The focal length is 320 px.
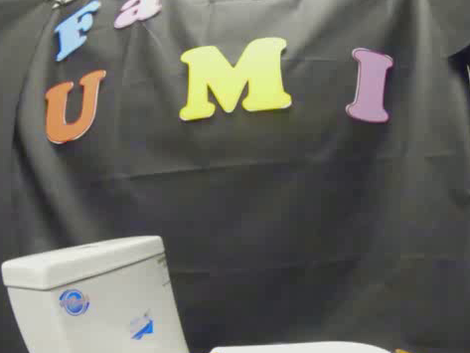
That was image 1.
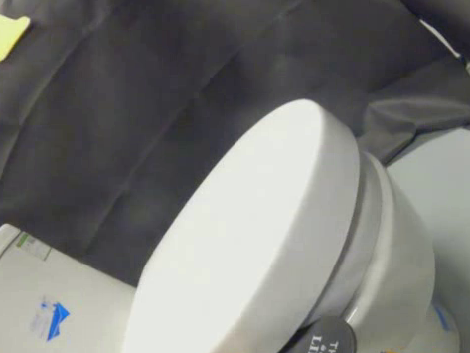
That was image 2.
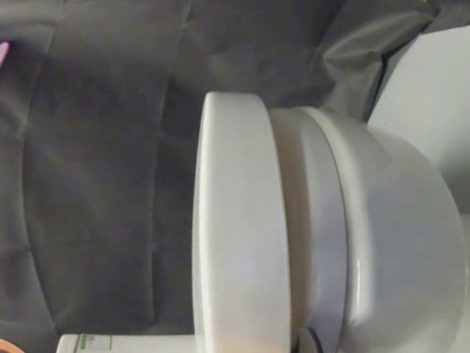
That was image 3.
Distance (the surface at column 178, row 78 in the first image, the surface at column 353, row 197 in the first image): 81.3 centimetres
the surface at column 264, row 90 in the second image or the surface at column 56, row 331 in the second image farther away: the surface at column 264, row 90 in the second image
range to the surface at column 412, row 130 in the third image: 66.8 centimetres
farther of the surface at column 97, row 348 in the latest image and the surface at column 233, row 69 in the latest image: the surface at column 233, row 69 in the latest image
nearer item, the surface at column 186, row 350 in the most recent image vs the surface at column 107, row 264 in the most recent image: the surface at column 186, row 350 in the most recent image
